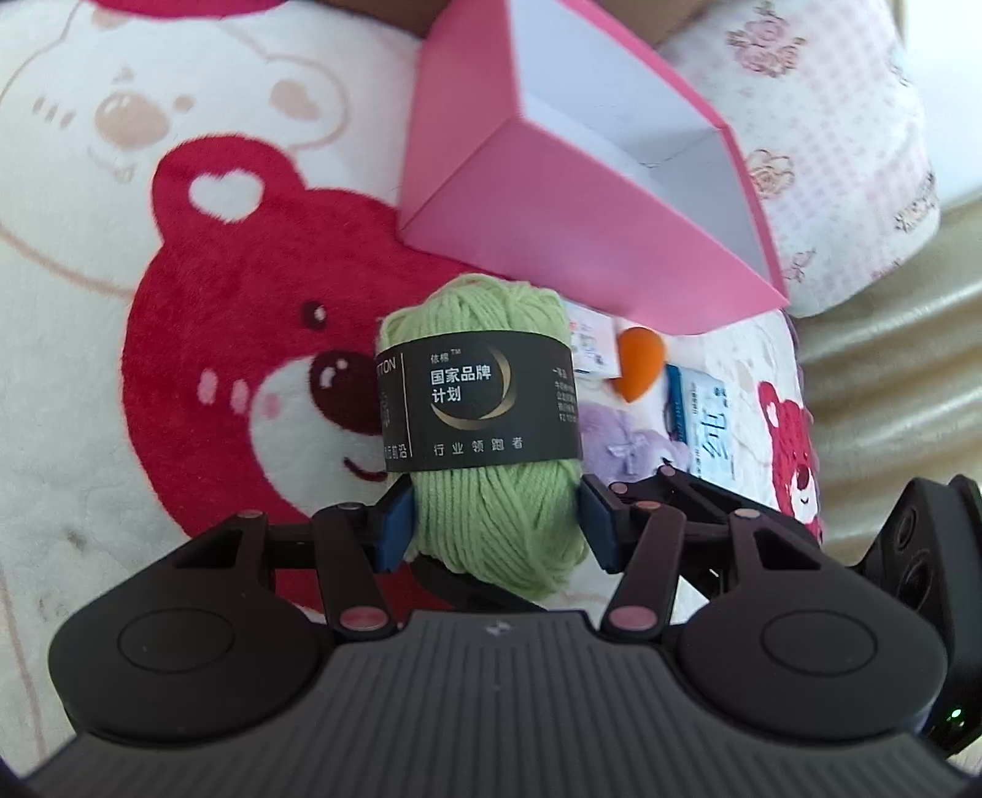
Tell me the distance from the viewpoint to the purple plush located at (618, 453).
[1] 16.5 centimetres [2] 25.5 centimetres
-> 2
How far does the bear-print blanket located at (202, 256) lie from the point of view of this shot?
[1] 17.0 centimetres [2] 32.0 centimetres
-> 1
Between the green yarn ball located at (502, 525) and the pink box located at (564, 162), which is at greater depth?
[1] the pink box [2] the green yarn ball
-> 1
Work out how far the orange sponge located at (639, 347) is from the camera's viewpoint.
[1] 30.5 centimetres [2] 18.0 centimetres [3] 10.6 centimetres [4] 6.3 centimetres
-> 1
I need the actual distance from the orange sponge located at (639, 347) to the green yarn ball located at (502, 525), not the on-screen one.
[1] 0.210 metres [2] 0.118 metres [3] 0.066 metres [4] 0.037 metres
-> 1
